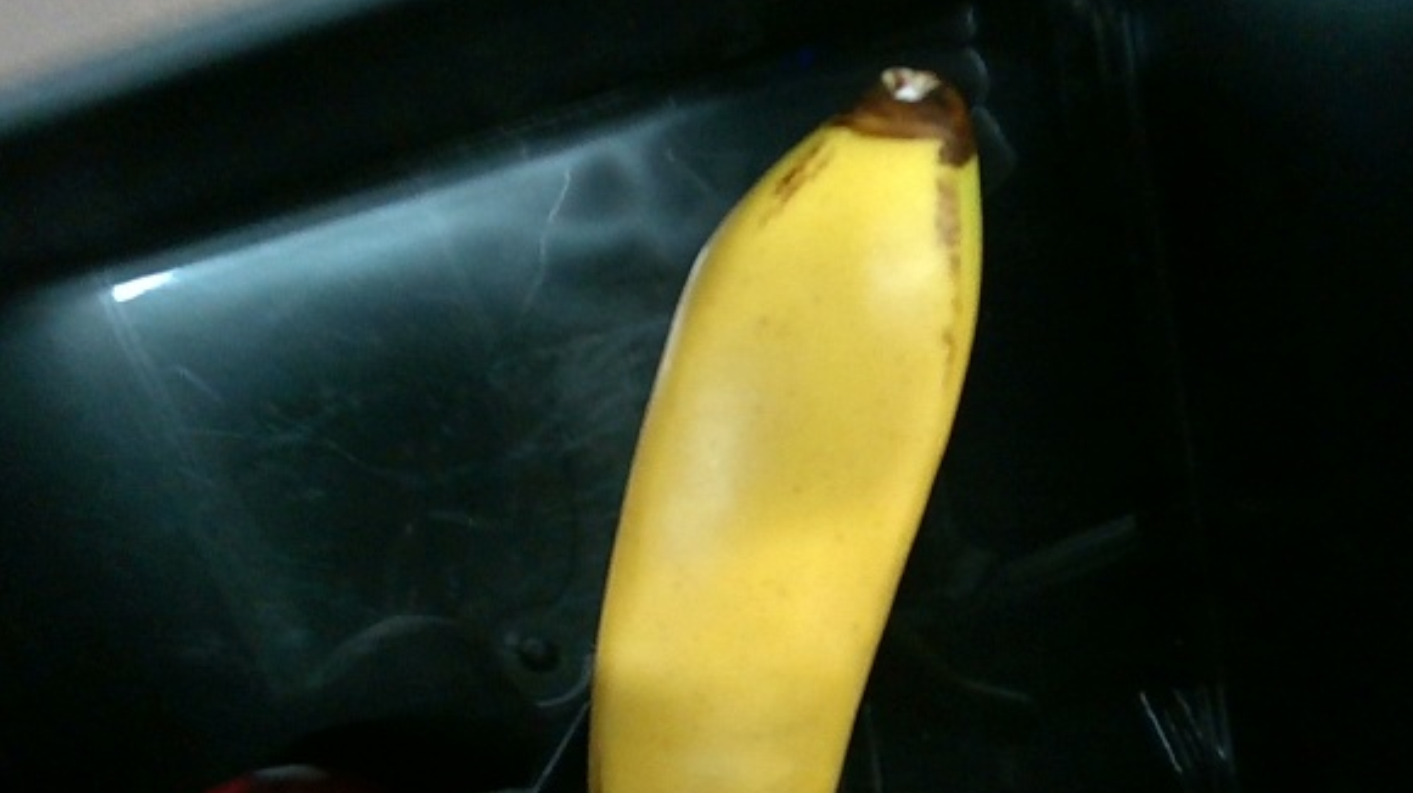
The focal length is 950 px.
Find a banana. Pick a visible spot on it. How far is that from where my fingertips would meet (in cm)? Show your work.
Where the fingertips would meet: pixel (724, 787), depth: about 16.4 cm
Banana: pixel (777, 541), depth: about 11.0 cm
Ahead = object depth - fingertip depth = 11.0 - 16.4 = -5.4 cm
Right of the fingertips: about 1.0 cm
Down from the fingertips: about -4.9 cm
Distance = sqrt(ahead^2 + right^2 + down^2) = sqrt((-5.4)^2 + 1.0^2 + (-4.9)^2) = 7.4 cm
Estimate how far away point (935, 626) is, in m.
0.210
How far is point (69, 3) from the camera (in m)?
0.178
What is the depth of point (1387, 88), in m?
0.124
